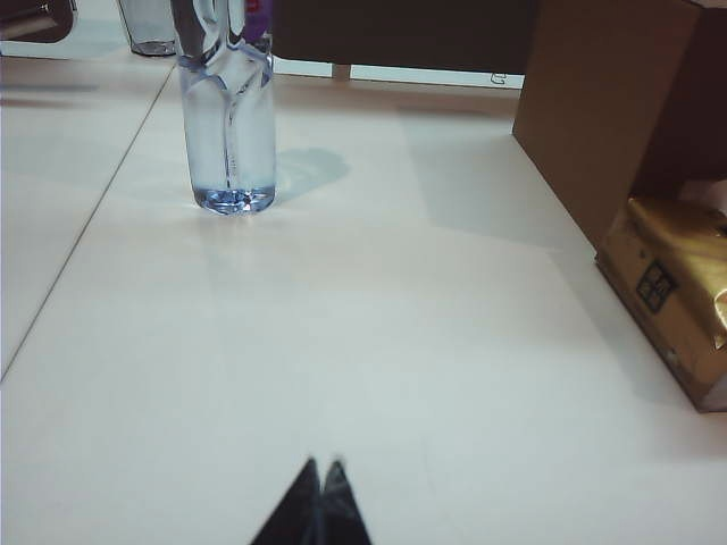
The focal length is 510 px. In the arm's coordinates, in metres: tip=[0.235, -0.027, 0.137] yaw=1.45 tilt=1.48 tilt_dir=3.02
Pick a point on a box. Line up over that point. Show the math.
Box: at (621, 119)
Spot straight below the gripper: below the picture
Offset right in the picture: about 0.181 m
Offset up in the picture: about 0.306 m
Picture right, in the arm's axes = (cos(yaw), sin(yaw)) = (cos(1.45), sin(1.45)) = (0.121, 0.993)
Picture up, in the arm's axes = (-sin(yaw), cos(yaw)) = (-0.993, 0.121)
Move = offset right * picture right + offset up * picture up = 0.181 * (0.121, 0.993) + 0.306 * (-0.993, 0.121) = (-0.282, 0.217) m
Target = tip + move = (0.235, -0.027) + (-0.282, 0.217) = (-0.047, 0.190) m
Distance to move = sqrt((-0.282)^2 + 0.217^2) = 0.356 m
Lined up before moving (within 0.02 m)? 0.356 >= 0.02, so no
